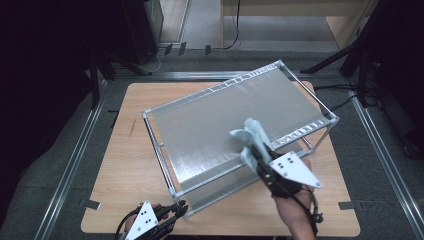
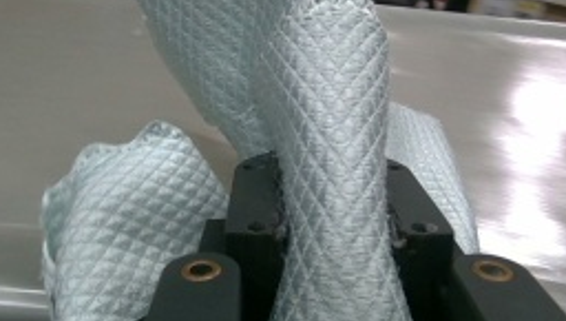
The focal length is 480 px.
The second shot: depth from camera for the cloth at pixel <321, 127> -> 89 millimetres
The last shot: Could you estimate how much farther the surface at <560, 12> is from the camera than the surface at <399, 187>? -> 1290 millimetres
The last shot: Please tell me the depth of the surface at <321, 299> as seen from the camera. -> 73 millimetres
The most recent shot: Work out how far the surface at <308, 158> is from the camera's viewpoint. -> 87 millimetres
